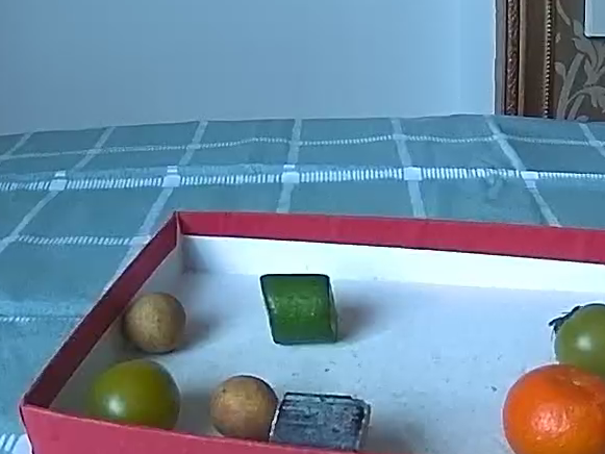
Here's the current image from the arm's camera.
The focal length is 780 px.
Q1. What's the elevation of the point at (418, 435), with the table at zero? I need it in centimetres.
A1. About 0.0 cm

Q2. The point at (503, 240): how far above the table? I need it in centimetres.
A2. About 2.8 cm

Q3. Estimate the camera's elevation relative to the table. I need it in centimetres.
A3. About 19.1 cm

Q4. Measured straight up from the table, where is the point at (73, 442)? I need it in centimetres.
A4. About 2.3 cm

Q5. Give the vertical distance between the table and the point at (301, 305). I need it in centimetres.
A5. About 2.7 cm

